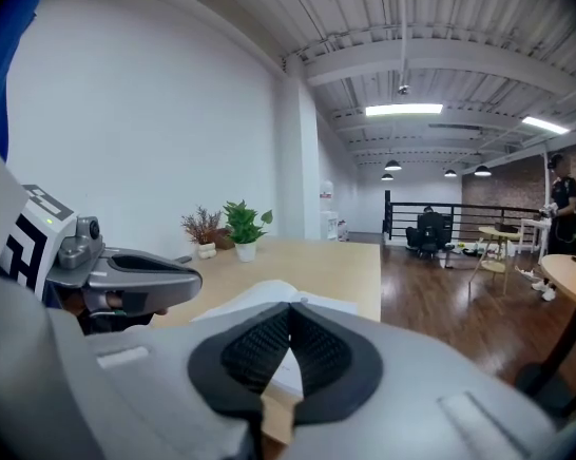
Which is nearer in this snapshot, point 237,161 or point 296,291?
point 296,291

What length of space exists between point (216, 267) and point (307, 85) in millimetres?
2363

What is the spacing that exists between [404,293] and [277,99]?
2.722 m

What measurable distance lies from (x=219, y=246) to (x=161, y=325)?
70.5cm

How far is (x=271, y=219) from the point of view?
2.521ft

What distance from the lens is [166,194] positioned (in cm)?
75.3

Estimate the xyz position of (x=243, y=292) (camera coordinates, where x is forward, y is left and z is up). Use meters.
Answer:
(0.495, 0.147, -0.206)

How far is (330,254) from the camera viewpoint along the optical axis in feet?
2.687

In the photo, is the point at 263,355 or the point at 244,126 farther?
the point at 244,126

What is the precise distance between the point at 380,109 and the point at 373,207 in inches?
140.63

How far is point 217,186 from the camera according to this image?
105.7cm

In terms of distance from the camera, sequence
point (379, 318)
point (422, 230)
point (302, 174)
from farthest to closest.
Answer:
point (422, 230) > point (302, 174) > point (379, 318)

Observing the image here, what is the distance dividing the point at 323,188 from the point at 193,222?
195.1cm

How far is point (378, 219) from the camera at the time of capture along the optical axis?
481.1 cm

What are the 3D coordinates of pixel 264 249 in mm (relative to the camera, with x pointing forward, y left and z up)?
(967, 146, -120)

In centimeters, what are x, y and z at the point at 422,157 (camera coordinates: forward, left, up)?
(374.3, -417.8, 222.3)

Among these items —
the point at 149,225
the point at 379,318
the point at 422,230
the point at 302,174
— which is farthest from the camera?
the point at 422,230

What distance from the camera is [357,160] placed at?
4.801 meters

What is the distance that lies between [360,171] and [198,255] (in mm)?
5385

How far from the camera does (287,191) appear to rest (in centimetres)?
175.6

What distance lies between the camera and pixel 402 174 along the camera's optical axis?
416.5 cm

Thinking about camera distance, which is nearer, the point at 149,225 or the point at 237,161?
the point at 149,225

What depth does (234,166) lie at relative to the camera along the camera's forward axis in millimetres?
1169
